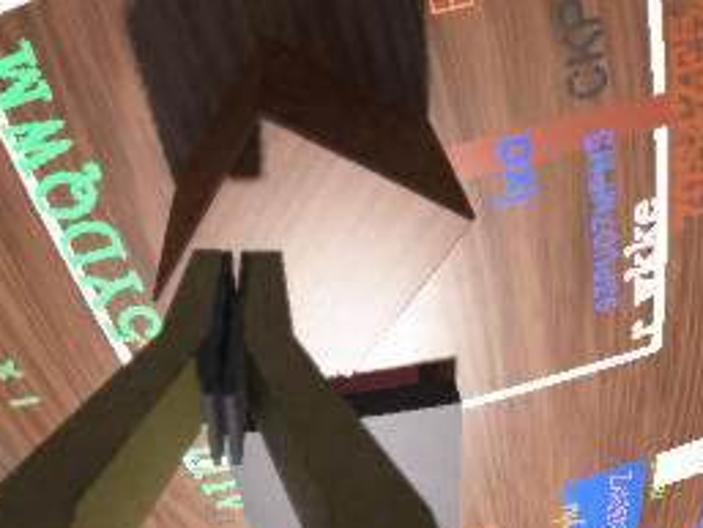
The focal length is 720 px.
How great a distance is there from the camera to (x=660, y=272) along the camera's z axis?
18.0 cm

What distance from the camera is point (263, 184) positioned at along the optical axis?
0.11 m

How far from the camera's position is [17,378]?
17.9cm

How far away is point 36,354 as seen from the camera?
17.4 centimetres

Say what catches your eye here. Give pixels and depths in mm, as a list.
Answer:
- tile [406,433]: 190 mm
- cube [318,198]: 110 mm

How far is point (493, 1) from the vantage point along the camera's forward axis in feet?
0.44

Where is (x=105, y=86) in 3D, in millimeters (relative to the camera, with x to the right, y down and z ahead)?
(-50, -35, 136)

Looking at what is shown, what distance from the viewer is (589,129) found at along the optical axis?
153 millimetres

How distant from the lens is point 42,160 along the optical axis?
0.14m

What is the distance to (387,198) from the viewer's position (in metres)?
0.11
